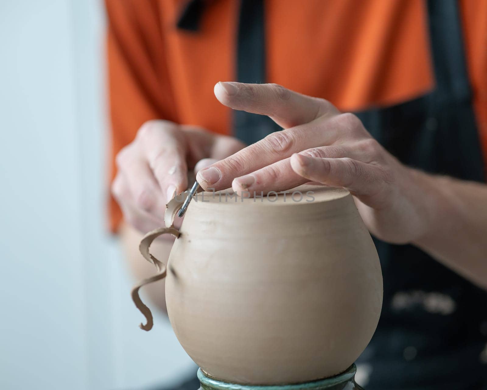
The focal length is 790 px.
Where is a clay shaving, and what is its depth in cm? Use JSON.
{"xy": [152, 259], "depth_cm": 55.8}
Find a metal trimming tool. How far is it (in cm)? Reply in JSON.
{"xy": [188, 199], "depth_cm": 56.0}
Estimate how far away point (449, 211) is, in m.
0.71
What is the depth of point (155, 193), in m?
0.66
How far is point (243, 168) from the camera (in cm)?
56.2
